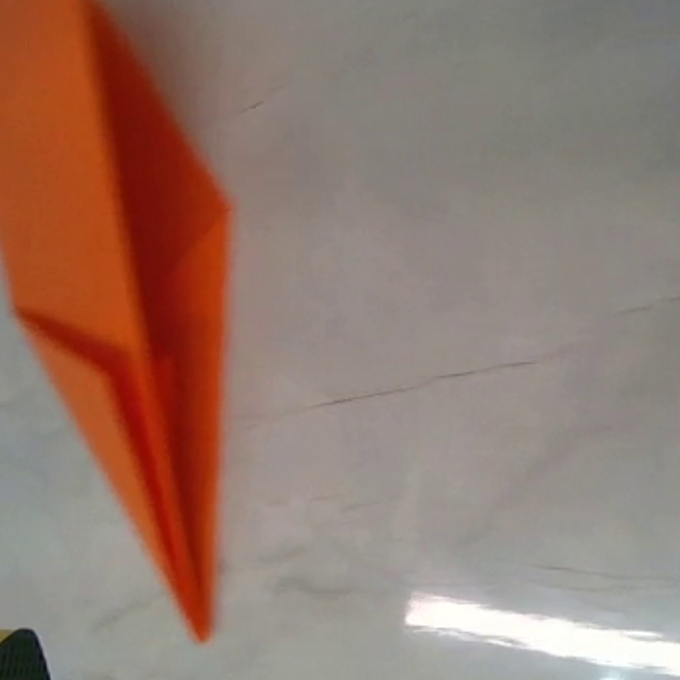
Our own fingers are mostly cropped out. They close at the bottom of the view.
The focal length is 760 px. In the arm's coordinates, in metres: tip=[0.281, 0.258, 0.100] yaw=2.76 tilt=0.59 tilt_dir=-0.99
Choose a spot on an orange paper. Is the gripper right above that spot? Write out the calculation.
Orange paper: pixel (109, 214)
Spot straight below the gripper: (583, 488)
Offset right in the picture ≈ -0.110 m
Offset up in the picture ≈ 0.065 m
Picture right, in the arm's axes = (cos(yaw), sin(yaw)) = (cos(2.76), sin(2.76)) = (-0.928, 0.372)
Picture up, in the arm's axes = (-sin(yaw), cos(yaw)) = (-0.372, -0.928)
Move = offset right · picture right + offset up · picture up = -0.110 · (-0.928, 0.372) + 0.065 · (-0.372, -0.928) = (0.078, -0.101) m
Target = tip + move = (0.281, 0.258) + (0.078, -0.101) = (0.359, 0.157) m
Length of the move = √(0.078² + (-0.101)²) = 0.128 m
Lined up (within 0.02 m)? 0.128 ≥ 0.02, so no
